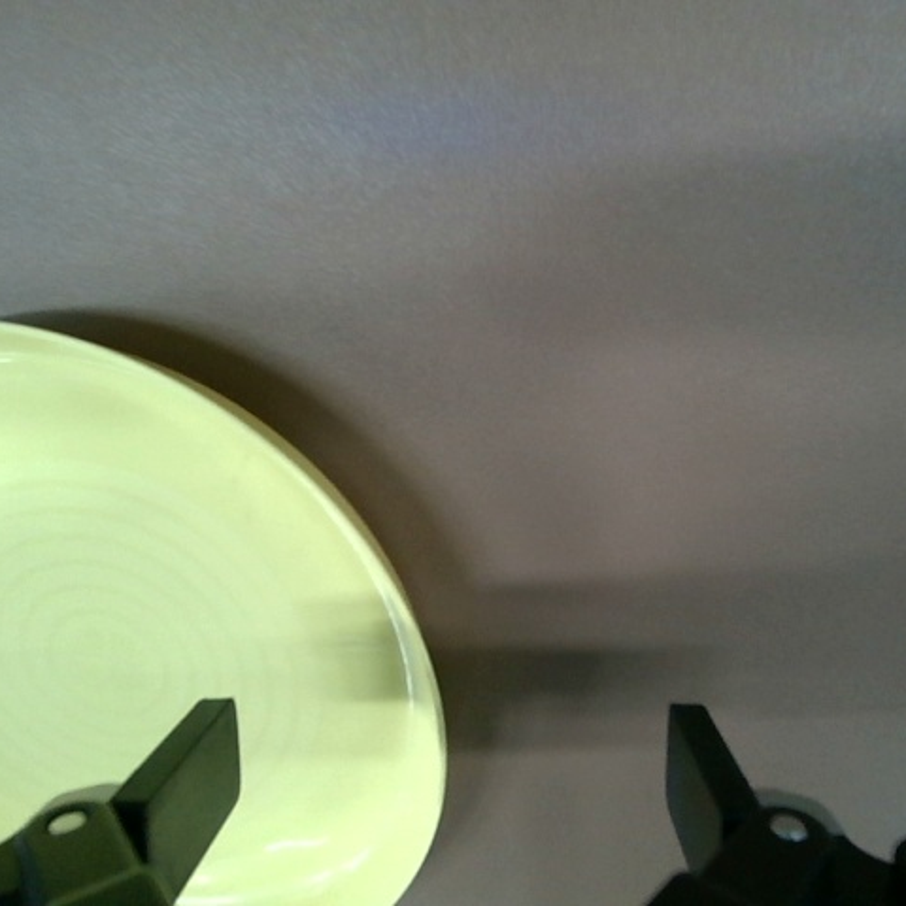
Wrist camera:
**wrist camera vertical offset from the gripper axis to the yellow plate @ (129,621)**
I'd say 1.8cm up.

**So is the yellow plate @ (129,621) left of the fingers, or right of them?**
That's left.

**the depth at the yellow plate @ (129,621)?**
Its depth is about 17.6cm.

